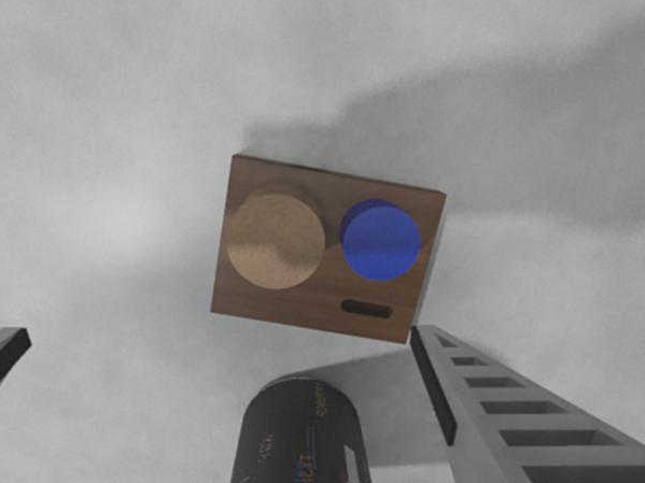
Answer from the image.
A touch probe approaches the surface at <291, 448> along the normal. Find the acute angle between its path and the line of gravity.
Roughly 90 degrees.

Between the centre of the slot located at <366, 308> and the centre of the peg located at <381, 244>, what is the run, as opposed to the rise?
Roughly 3.9 centimeters.

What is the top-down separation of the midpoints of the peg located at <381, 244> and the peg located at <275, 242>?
Roughly 4.4 centimeters.

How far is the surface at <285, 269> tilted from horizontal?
Roughly 0 degrees.

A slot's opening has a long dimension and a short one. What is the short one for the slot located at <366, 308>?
Roughly 0.7 centimeters.

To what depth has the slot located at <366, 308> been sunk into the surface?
Roughly 0.9 centimeters.

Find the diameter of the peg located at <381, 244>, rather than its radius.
Roughly 3.3 centimeters.

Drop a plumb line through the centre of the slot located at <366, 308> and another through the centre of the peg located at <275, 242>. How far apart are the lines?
Roughly 6.0 centimeters.

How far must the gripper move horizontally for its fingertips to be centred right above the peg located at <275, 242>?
Roughly 1.6 centimeters.

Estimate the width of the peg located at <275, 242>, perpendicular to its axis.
Roughly 3.9 centimeters.

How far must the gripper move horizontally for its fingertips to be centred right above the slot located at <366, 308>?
Roughly 6.3 centimeters.

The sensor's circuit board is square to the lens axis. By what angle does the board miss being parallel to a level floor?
Roughly 17 degrees.

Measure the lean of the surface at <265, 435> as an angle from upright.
Roughly 0 degrees.

